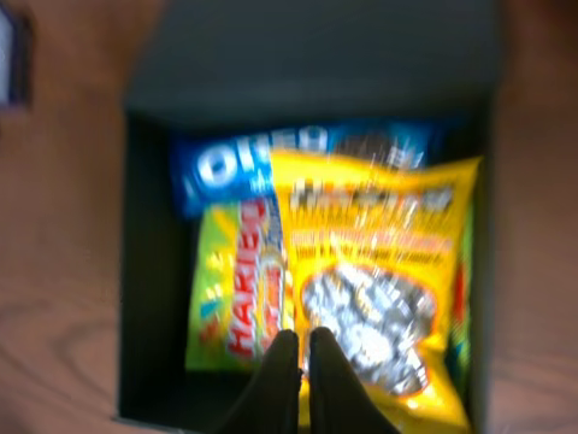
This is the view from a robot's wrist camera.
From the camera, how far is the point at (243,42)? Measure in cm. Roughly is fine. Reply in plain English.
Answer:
The camera sees the point at (243,42) at a depth of 22 centimetres.
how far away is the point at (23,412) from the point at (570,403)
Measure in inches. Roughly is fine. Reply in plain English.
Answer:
Between the point at (570,403) and the point at (23,412), the distance is 17 inches.
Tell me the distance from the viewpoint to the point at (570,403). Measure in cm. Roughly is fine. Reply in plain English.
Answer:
From the lens, the point at (570,403) is about 23 centimetres away.
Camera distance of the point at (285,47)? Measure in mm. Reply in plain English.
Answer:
The depth of the point at (285,47) is 208 millimetres.
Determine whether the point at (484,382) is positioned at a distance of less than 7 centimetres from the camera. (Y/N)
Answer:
N
